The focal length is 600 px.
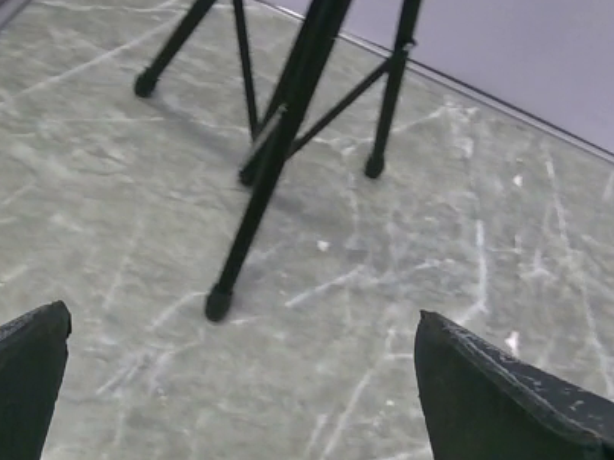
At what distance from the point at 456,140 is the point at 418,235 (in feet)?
0.486

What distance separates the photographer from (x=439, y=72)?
2.296 feet

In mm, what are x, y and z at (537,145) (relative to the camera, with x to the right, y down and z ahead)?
(252, -92, 675)

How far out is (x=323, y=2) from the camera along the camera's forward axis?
31.7 cm

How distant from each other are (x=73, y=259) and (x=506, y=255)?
0.378m

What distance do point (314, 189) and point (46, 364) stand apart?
1.327 ft

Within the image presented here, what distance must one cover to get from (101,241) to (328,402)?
198mm

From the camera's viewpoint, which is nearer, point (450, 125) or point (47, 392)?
point (47, 392)

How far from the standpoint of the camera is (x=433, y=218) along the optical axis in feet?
1.818

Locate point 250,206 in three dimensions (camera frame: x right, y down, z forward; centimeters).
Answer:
(-3.5, -1.4, 36.8)

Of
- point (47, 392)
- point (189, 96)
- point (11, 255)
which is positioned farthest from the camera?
point (189, 96)

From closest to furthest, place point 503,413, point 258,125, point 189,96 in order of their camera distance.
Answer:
1. point 503,413
2. point 258,125
3. point 189,96

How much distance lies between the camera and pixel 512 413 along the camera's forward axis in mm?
92

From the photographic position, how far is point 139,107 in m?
0.508

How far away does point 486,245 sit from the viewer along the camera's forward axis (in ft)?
1.827

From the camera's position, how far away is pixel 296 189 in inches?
20.31

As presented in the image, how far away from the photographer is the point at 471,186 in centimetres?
59.8

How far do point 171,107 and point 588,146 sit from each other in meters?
0.484

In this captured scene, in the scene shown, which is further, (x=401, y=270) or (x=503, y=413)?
(x=401, y=270)

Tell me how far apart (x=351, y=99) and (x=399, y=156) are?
159mm

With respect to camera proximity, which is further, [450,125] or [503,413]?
[450,125]

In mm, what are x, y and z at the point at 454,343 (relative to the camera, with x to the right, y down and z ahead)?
(29, 23, 121)

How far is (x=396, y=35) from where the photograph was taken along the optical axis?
1.354 ft
